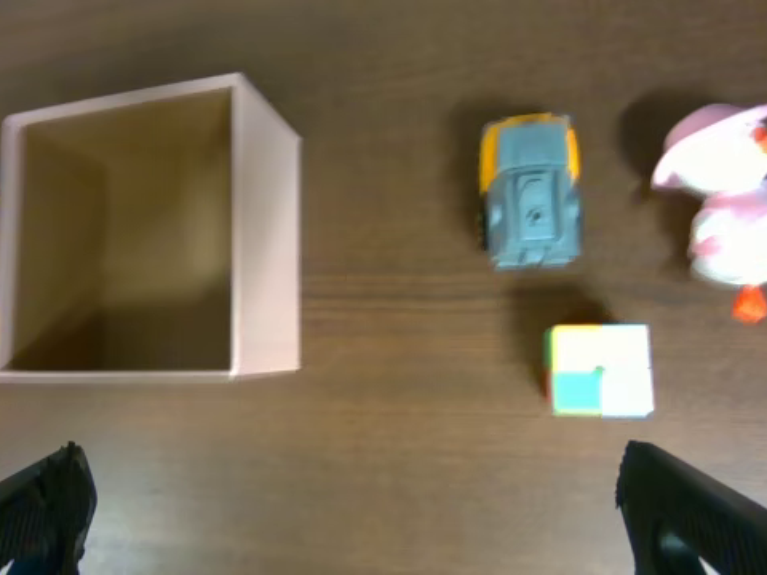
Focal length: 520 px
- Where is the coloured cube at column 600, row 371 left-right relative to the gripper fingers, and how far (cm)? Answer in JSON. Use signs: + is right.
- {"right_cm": 14.5}
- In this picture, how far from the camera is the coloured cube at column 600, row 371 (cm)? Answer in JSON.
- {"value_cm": 29.3}
